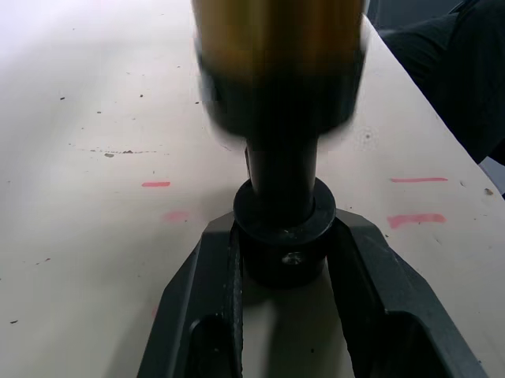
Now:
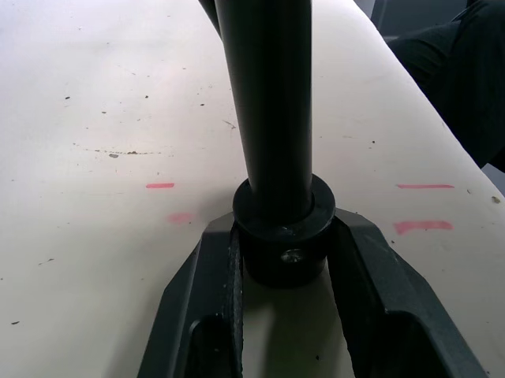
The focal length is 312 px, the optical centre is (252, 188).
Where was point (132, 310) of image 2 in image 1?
[130, 308]
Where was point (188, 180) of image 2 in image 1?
[183, 178]
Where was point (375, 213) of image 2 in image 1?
[370, 207]
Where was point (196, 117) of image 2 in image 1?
[191, 115]
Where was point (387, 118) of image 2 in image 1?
[381, 113]
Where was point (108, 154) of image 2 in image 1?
[104, 154]
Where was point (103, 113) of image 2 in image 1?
[98, 112]
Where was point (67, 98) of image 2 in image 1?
[62, 98]
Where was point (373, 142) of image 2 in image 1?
[368, 135]
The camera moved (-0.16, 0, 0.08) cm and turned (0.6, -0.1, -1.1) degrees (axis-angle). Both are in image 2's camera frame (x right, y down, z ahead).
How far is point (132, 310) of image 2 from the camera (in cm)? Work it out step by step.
Match in image 1: (130, 308)
Lens distortion: small
Corrected for the turn = (130, 308) rotated by (-0.6, 0.1, 1.1) degrees = (128, 309)
Parallax in x = 128 − 132 = -4 px, too small to triangulate
Depth by eye ≈ 8.7 cm
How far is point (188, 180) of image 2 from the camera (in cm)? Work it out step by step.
Match in image 1: (183, 178)
Lens distortion: small
Corrected for the turn = (183, 178) rotated by (-0.6, 0.1, 1.1) degrees = (184, 180)
Parallax in x = 184 − 188 = -4 px, too small to triangulate
Depth by eye ≈ 12.4 cm
